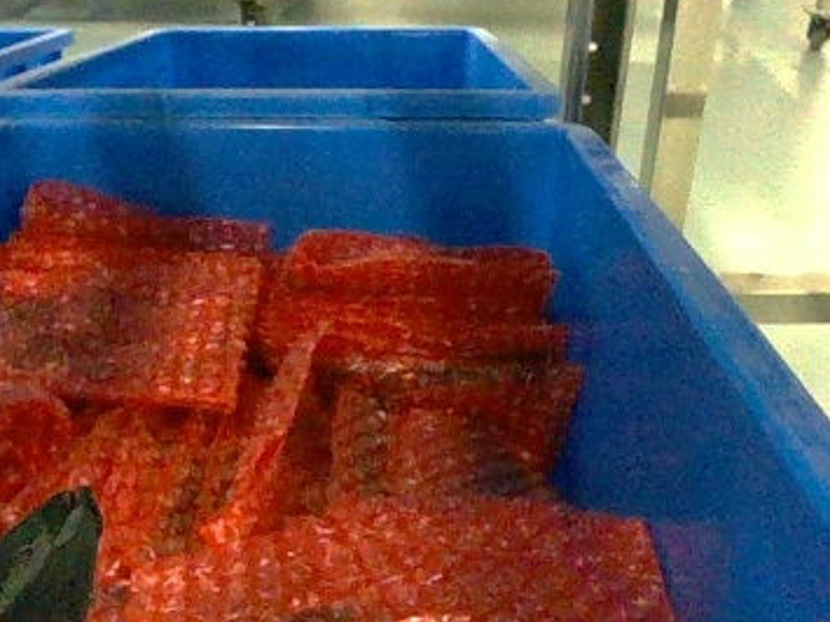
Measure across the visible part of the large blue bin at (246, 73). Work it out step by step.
True size ≈ 35.0 cm
Edges: (29, 73), (538, 73)
Size in pixels = 538 − 29 = 509 px
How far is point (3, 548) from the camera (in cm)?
8.6
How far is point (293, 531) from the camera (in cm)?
29.7
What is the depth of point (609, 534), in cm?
30.6
